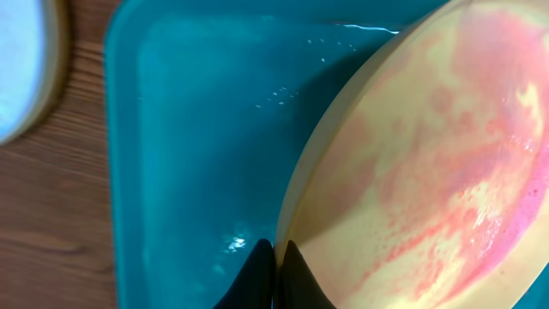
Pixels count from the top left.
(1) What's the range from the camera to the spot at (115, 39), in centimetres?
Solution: 18
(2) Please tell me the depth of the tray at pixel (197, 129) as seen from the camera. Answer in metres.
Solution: 0.19
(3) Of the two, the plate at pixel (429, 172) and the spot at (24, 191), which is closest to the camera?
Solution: plate at pixel (429, 172)
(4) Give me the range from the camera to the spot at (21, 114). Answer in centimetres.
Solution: 20
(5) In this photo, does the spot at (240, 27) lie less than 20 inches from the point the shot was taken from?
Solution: Yep
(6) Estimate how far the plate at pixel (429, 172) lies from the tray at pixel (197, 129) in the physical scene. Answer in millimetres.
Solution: 144
